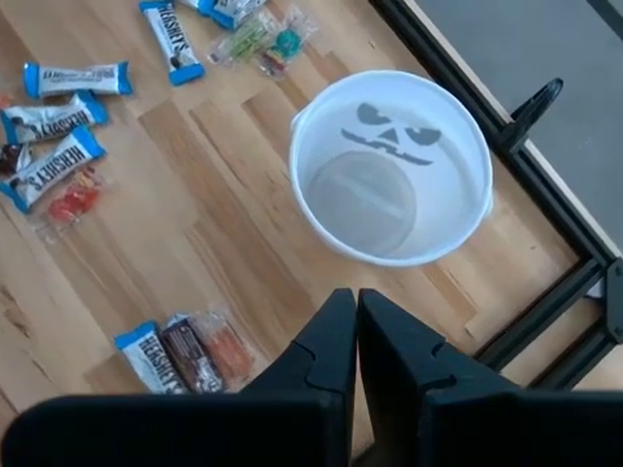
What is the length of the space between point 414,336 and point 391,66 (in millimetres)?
423

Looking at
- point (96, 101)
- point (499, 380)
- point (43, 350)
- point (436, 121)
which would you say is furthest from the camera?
point (96, 101)

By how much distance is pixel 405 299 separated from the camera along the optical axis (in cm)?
40.1

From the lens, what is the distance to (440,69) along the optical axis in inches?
17.02

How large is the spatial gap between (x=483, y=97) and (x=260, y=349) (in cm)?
33.3

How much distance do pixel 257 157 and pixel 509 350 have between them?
0.299 m

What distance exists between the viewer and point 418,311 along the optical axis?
1.311 ft

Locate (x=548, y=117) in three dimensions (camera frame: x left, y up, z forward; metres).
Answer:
(-0.820, 0.401, 1.428)

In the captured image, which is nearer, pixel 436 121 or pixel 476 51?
pixel 436 121

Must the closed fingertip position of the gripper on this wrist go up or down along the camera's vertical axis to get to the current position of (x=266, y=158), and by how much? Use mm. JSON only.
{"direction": "up", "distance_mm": 92}

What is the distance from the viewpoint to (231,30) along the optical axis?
0.432m

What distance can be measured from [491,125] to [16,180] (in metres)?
0.452

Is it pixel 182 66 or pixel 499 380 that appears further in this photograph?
pixel 182 66

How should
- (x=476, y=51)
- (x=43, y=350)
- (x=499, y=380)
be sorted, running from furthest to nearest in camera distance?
(x=476, y=51), (x=43, y=350), (x=499, y=380)

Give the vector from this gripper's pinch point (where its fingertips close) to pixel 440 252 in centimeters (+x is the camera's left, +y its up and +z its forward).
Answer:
(-7.6, 0.6, 18.0)

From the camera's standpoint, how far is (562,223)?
417 mm

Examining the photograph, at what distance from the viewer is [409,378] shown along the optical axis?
0.063 metres

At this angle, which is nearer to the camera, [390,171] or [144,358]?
[144,358]

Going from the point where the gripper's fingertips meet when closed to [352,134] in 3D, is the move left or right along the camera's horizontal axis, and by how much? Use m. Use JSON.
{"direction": "right", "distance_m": 0.025}

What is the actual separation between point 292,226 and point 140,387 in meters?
0.194

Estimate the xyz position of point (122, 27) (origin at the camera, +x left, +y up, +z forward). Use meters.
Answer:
(0.190, 0.207, 0.427)

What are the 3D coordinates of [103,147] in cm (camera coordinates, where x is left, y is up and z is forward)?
(19.7, 8.2, 40.3)

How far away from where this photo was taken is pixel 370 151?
16.40 inches

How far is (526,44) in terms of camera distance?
147.8 centimetres

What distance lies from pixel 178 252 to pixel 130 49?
21.2cm

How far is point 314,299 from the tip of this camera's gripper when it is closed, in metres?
0.288

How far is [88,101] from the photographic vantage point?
0.392 meters
